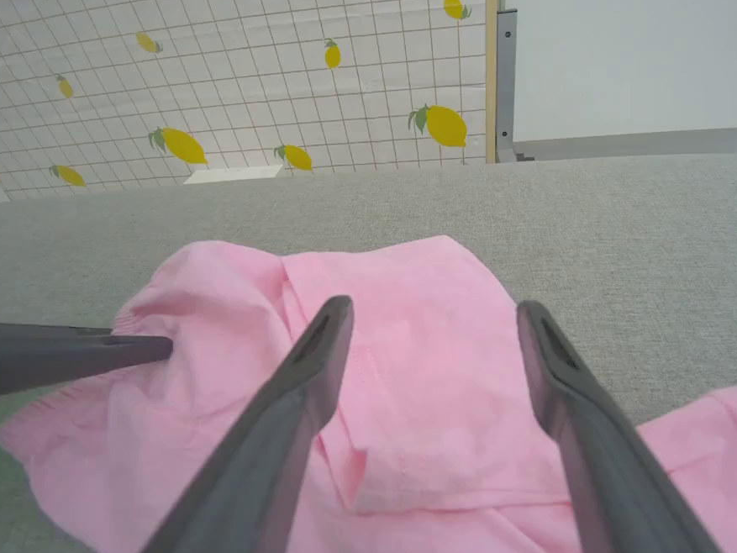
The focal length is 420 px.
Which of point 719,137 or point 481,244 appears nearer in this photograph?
point 481,244

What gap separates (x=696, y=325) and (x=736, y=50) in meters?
1.00

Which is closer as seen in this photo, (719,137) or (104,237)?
(104,237)

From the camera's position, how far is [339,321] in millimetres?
98

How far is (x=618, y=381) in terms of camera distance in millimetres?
179

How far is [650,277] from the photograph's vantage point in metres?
0.22

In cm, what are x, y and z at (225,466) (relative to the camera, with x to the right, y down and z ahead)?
(-2.1, 2.8, 6.5)

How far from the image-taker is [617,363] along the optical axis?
7.33 inches

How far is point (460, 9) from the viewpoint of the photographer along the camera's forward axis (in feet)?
2.28

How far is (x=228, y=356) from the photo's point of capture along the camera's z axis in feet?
0.65

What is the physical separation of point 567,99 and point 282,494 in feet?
3.52

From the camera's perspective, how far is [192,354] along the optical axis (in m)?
0.20

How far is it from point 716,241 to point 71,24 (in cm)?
109.8

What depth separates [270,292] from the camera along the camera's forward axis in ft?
0.75

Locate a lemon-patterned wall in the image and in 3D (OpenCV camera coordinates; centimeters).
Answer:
[216, 71], at (-29.9, -40.6, 85.4)

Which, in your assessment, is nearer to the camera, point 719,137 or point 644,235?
point 644,235

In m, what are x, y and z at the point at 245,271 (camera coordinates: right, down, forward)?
(-0.065, -0.003, 0.232)

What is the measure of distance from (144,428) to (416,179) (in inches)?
10.88
